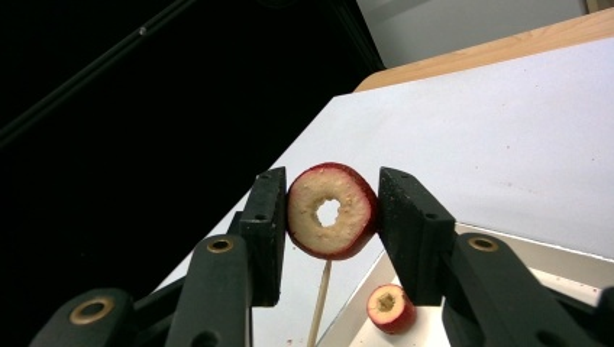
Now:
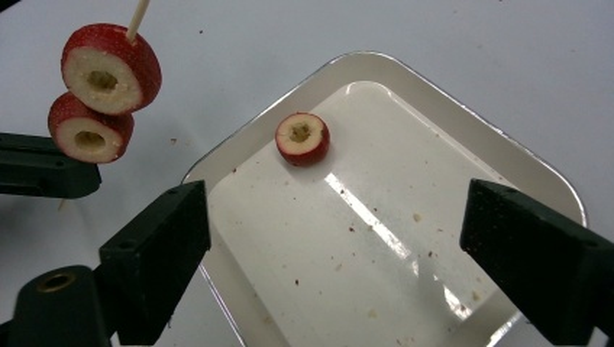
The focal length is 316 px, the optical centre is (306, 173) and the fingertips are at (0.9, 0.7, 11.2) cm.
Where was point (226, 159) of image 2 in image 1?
[335, 346]
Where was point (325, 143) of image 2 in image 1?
[410, 307]
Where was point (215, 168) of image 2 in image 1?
out of view
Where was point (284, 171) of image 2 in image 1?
[385, 343]
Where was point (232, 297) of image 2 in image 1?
out of view
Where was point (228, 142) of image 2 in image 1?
[332, 328]
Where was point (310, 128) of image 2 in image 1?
[393, 296]
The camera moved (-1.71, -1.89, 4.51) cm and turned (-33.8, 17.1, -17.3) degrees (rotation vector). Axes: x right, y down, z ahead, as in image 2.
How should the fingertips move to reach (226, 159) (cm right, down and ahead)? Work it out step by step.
In image 1: (335, 346)
Lens distortion: small, but the parallax is too slight for a reliable depth
Depth: about 18.3 cm
Right of the camera = (x - centre x) * depth / focal length = (226 - 306) * 18.3 / 316 = -4.6 cm
Down from the camera = (y - centre y) * depth / focal length = (159 - 173) * 18.3 / 316 = -0.8 cm
From the fingertips = (right, down, depth) - fingertips = (-4.6, -0.8, 18.3) - (0.9, 0.7, 11.2) = (-5.5, -1.5, 7.1) cm
Between the fingers? no
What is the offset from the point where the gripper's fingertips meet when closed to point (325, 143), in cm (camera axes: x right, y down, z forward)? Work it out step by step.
In image 1: (410, 307)
Lens distortion: small
With the camera's turn undone = (410, 307) rotated by (33.8, -17.1, 17.3) degrees = (295, 121)
Shift in x = 295 - 325 = -30 px
Pixels from centre = 295 - 306 = -11 px
Depth = (focal length * move right - pixels from centre * move ahead) / shift = (316 * (-1.71) - (-11) * 4.51) / (-30) = (-540.36 - (-49.61)) / (-30) = -490.75 / (-30) = 16.4 cm
Right of the camera = (x - centre x) * depth / focal length = (325 - 306) * 16.4 / 316 = 1.0 cm
Down from the camera = (y - centre y) * depth / focal length = (143 - 173) * 16.4 / 316 = -1.6 cm
From the fingertips = (right, down, depth) - fingertips = (1.0, -1.6, 16.4) - (0.9, 0.7, 11.2) = (0.1, -2.3, 5.2) cm
Between the fingers? no
